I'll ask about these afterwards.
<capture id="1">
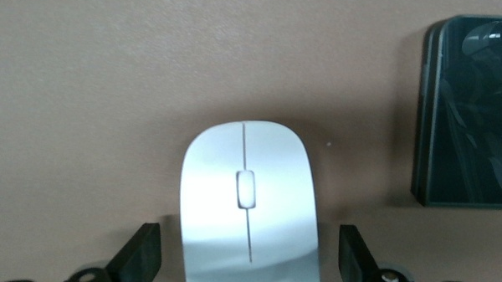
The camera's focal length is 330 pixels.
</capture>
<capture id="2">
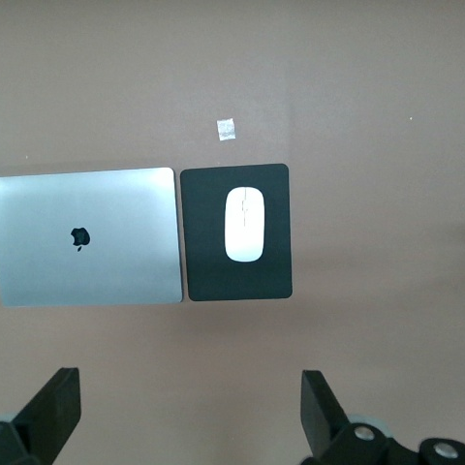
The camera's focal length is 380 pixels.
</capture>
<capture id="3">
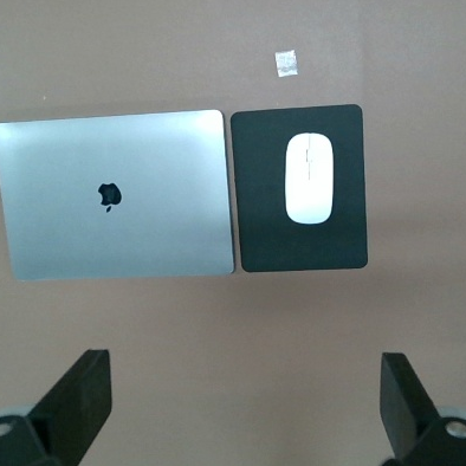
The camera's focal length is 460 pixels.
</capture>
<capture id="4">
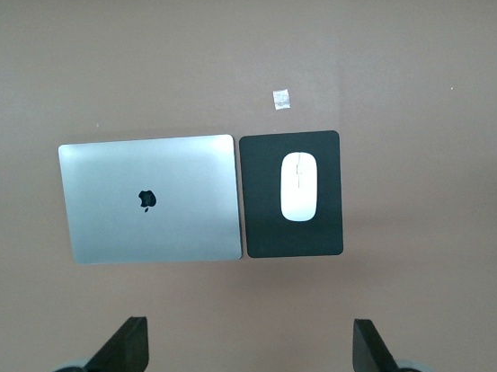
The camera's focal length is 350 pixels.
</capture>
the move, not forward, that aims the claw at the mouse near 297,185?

5.0 cm right, 4.2 cm up

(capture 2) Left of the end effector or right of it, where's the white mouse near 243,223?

right

